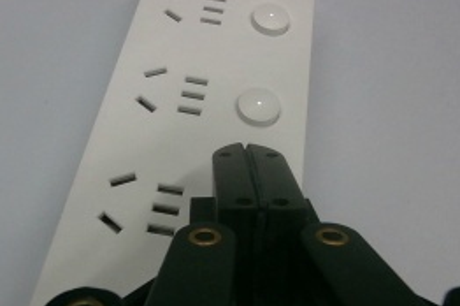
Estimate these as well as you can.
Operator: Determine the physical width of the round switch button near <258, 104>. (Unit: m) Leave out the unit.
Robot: 0.014
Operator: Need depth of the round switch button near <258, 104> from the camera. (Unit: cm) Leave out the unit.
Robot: 12.8
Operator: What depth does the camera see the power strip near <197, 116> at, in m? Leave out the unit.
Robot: 0.126
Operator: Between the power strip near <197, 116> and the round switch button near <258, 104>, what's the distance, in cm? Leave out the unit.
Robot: 2.1
